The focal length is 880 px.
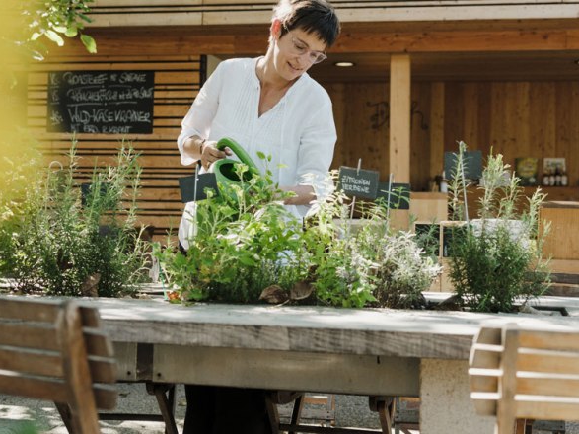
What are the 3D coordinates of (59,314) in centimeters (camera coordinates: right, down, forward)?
(-36, 15, 136)

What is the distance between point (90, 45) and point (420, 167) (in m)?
7.79

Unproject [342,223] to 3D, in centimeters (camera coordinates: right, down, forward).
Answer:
(14, 2, 231)

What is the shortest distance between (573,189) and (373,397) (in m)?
8.18

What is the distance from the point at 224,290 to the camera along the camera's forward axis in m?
2.23

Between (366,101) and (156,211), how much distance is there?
3.51 metres

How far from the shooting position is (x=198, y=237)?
7.13 feet

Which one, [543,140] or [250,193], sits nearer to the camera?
[250,193]

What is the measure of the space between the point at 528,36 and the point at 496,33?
27cm

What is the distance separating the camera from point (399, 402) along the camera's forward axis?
4259 mm

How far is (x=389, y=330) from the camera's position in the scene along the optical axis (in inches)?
65.1

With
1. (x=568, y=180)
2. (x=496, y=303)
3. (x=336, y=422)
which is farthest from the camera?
(x=568, y=180)

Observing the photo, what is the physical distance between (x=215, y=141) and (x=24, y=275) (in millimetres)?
669

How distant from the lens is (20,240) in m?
2.37

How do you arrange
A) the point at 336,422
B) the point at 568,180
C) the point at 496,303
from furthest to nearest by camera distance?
the point at 568,180 > the point at 336,422 > the point at 496,303

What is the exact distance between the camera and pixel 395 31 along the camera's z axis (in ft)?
24.7

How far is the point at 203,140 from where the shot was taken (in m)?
2.71

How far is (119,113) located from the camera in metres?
8.15

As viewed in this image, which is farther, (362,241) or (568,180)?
(568,180)

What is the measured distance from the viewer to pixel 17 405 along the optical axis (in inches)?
186

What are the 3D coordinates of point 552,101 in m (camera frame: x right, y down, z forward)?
(3.04, -1.34, 10.27)

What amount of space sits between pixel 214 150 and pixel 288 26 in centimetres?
43

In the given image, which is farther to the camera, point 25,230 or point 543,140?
point 543,140
